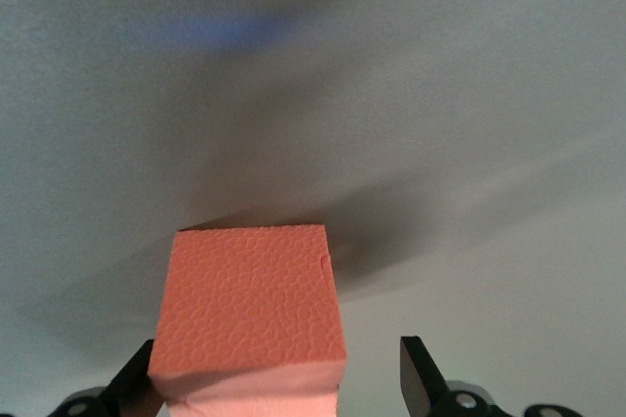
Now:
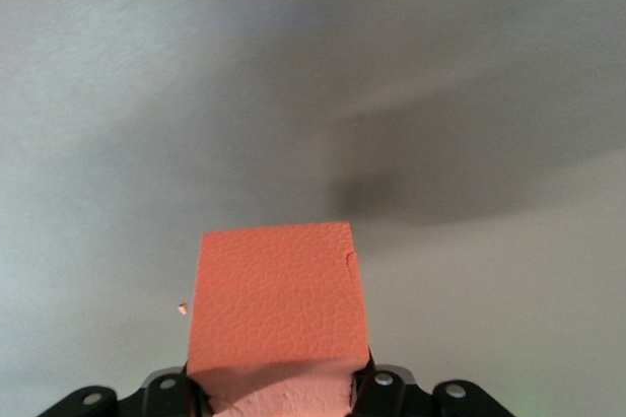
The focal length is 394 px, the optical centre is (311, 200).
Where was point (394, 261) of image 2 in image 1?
[104, 349]
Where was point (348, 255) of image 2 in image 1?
moved
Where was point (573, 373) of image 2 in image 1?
[348, 413]
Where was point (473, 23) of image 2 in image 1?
[35, 83]
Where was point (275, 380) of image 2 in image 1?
moved
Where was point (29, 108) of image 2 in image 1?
out of view
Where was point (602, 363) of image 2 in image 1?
[367, 400]
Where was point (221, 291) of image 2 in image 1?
moved
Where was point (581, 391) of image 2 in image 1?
out of view
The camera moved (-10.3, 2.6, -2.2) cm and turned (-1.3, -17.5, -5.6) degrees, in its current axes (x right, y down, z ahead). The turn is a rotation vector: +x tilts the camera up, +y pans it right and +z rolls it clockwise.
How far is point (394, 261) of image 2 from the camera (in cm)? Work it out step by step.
Same point in image 1: (104, 349)
Lens distortion: small
Corrected for the turn = (104, 349) rotated by (1.3, 17.5, 5.6) degrees = (230, 311)
Shift in x = 230 - 394 = -164 px
Pixels from centre = 230 - 311 = -81 px
Depth = (focal length * move right - pixels from centre * move ahead) / shift = (394 * (-10.3) - (-81) * (-2.2)) / (-164) = (-4058.2 - 178.2) / (-164) = -4236.4 / (-164) = 25.8 cm
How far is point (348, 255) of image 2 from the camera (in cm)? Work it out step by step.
Same point in image 1: it moved, so can't triangulate
Depth by eye ~ 13.6 cm
